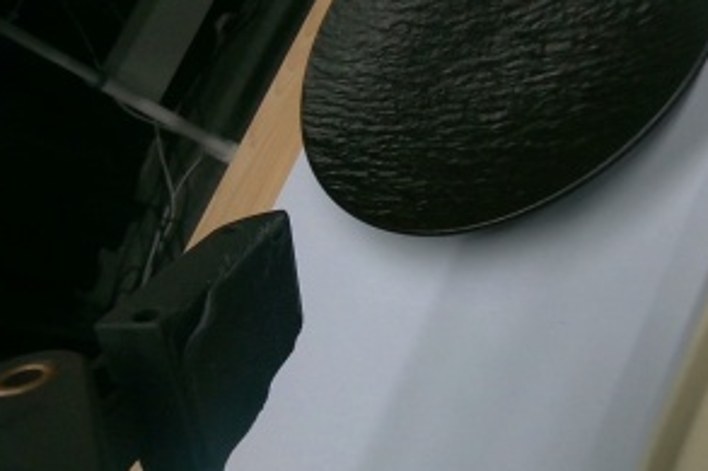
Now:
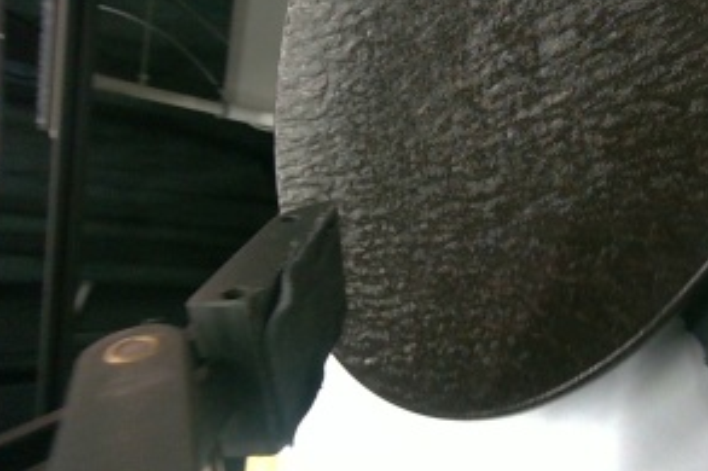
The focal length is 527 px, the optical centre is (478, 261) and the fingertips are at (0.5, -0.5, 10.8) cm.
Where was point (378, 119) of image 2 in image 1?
[406, 72]
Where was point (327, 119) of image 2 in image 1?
[359, 64]
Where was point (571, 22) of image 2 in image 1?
[568, 37]
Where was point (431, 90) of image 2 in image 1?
[458, 60]
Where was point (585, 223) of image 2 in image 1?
[566, 131]
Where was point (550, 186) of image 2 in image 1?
[543, 115]
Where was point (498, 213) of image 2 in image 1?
[502, 130]
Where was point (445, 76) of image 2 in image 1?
[473, 53]
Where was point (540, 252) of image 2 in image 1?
[532, 148]
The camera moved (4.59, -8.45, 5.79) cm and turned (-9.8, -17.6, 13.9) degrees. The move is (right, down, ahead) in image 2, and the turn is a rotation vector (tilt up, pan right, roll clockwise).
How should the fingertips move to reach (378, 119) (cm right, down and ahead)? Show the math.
Match in image 1: (406, 72)
Lens distortion: small
Without the rotation = (406, 72) rotated by (9.8, 17.6, -13.9) degrees = (510, -30)
Shift in y = -30 − 119 = -149 px
Pixels from centre = -30 − 261 = -291 px
Depth = (focal length × move down − pixels from centre × move ahead) ÷ shift = (527 × (-8.45) − (-291) × 5.79) ÷ (-149) = (-4453.15 − (-1684.89)) ÷ (-149) = -2768.26 ÷ (-149) = 18.6 cm
Right of the camera = (x − centre x) × depth ÷ focal length = (378 − 478) × 18.6 ÷ 527 = -3.5 cm
Down from the camera = (y − centre y) × depth ÷ focal length = (119 − 261) × 18.6 ÷ 527 = -5.0 cm
Offset = (right, down, depth) − fingertips = (-3.5, -5.0, 18.6) − (0.5, -0.5, 10.8) = (-4.0, -4.5, 7.8) cm
Between the fingers? no
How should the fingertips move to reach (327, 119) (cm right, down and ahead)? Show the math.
Match in image 1: (359, 64)
Lens distortion: small
Without the rotation = (359, 64) rotated by (9.8, 17.6, -13.9) degrees = (462, -20)
Shift in y = -20 − 119 = -139 px
Pixels from centre = -20 − 261 = -281 px
Depth = (focal length × move down − pixels from centre × move ahead) ÷ shift = (527 × (-8.45) − (-281) × 5.79) ÷ (-139) = (-4453.15 − (-1626.99)) ÷ (-139) = -2826.16 ÷ (-139) = 20.3 cm
Right of the camera = (x − centre x) × depth ÷ focal length = (327 − 478) × 20.3 ÷ 527 = -5.8 cm
Down from the camera = (y − centre y) × depth ÷ focal length = (119 − 261) × 20.3 ÷ 527 = -5.5 cm
Offset = (right, down, depth) − fingertips = (-5.8, -5.5, 20.3) − (0.5, -0.5, 10.8) = (-6.3, -5.0, 9.5) cm
Between the fingers? no
